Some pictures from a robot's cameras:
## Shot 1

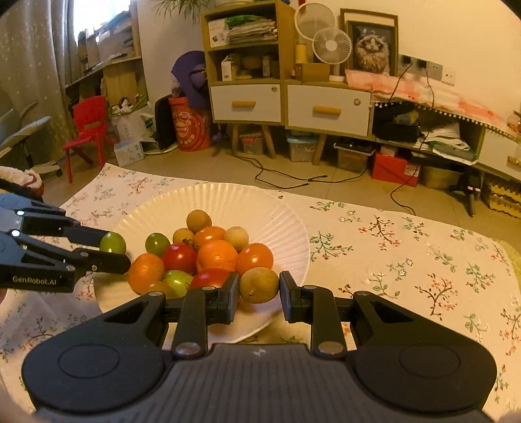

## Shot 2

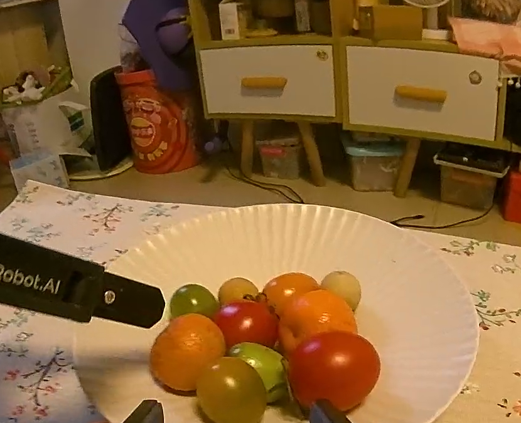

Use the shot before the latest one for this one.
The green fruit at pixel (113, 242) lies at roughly 18.9 centimeters from the camera.
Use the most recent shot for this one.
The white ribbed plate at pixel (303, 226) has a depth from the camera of 31.3 centimeters.
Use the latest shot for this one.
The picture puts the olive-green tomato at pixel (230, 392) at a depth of 17.6 centimeters.
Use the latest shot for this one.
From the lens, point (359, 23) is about 105.8 centimeters away.
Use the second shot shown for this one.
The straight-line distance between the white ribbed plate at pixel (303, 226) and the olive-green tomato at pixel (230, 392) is 15.6 centimeters.
